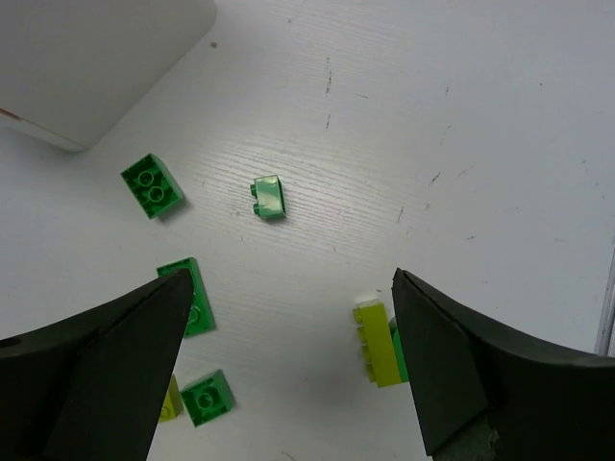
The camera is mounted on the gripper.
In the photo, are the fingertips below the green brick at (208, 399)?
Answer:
No.
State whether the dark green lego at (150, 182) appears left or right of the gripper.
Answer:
Confirmed: left.
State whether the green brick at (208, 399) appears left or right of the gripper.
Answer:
Confirmed: left.
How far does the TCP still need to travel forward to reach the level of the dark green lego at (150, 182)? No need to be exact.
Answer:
Around 16 cm forward.
